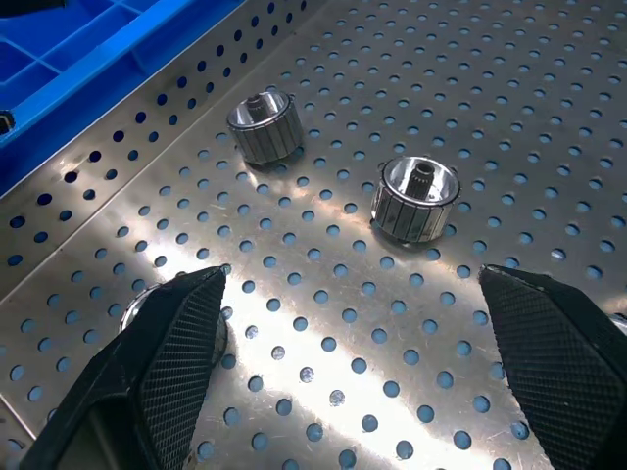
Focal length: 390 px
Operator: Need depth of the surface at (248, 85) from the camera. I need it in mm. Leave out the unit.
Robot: 257
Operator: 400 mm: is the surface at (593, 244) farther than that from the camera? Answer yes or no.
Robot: No.
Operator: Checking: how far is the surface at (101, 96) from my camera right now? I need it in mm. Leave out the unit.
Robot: 197
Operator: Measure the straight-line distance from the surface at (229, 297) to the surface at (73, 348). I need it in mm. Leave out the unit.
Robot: 75
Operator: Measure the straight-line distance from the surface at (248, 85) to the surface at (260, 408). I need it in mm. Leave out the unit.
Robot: 197
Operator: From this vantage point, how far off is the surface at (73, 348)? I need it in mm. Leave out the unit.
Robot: 179
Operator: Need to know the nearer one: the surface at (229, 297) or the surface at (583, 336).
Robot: surface at (583, 336)
